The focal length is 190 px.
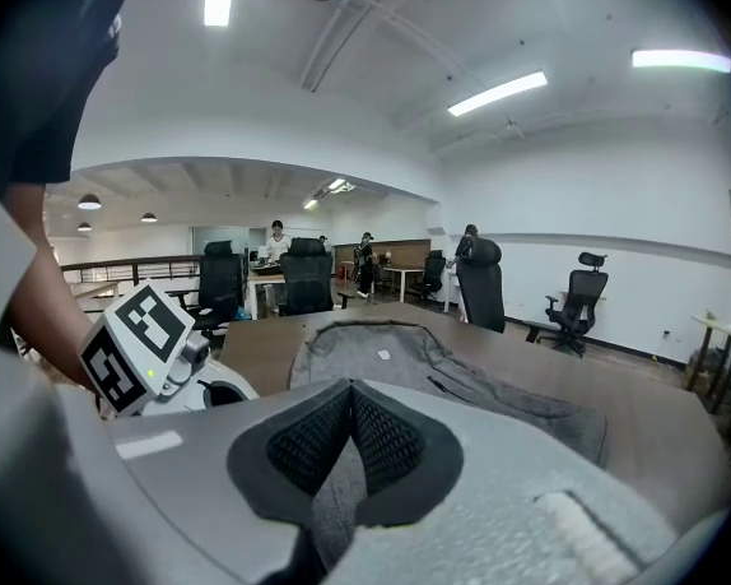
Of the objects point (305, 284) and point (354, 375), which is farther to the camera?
point (305, 284)

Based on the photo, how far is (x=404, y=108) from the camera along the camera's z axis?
2.26m

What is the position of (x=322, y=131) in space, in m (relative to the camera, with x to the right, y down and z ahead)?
(-0.531, -2.112, 2.032)

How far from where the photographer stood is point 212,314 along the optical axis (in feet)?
4.61

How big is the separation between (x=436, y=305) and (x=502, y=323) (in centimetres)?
264.8

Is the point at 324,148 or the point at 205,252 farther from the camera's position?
the point at 324,148

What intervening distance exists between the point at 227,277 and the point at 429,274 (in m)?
3.37

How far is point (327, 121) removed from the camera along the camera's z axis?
2032mm

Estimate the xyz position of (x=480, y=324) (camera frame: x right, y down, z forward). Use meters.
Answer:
(0.653, 0.182, 1.007)

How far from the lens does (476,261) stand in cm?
104.3

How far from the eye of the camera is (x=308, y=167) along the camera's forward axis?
206.2 cm

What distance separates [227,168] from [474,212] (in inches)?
194.53

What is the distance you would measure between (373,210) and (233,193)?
3564 mm

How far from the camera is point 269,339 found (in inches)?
19.10

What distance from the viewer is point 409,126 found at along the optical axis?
2458mm

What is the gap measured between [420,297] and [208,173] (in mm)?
5426

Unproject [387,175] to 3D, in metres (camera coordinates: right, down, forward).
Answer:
(0.365, -1.804, 2.685)

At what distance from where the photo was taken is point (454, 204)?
130.46 inches

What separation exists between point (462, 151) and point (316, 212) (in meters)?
3.59

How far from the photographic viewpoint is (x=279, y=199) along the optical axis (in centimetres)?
427.2

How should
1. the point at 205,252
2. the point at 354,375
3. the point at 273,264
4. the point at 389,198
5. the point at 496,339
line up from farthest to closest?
the point at 389,198 → the point at 273,264 → the point at 205,252 → the point at 496,339 → the point at 354,375

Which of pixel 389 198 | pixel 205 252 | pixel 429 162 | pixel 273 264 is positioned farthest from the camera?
pixel 389 198

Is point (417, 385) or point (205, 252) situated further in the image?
point (205, 252)
